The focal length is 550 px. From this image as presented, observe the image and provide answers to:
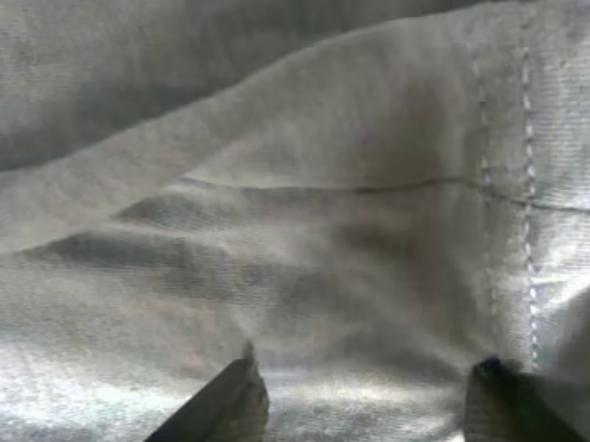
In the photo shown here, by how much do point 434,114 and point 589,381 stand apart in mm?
44

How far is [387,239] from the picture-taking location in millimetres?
85

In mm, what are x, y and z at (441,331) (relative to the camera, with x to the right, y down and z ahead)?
(24, 18, 89)

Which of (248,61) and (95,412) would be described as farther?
(95,412)

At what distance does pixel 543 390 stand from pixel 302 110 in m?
0.054

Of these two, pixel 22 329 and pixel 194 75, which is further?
pixel 22 329

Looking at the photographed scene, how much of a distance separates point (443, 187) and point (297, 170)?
22 millimetres

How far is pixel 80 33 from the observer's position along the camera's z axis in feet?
0.270

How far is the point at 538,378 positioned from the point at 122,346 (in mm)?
70

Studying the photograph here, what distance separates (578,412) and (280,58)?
6.7 centimetres

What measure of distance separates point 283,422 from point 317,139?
2.15 inches

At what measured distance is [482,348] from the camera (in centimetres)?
8.6

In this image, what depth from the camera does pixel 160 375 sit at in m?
0.103

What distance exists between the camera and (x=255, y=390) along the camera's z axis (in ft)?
0.321

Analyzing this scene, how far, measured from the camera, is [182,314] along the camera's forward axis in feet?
0.320

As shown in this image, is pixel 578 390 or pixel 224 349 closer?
pixel 578 390

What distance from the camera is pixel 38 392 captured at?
110 mm

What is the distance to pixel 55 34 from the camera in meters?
0.083

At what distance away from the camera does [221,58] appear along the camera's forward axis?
80mm

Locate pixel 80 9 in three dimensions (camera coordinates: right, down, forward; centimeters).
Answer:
(-3.0, -3.0, 8.1)

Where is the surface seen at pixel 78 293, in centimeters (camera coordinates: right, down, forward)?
(-3.6, 1.2, 9.9)
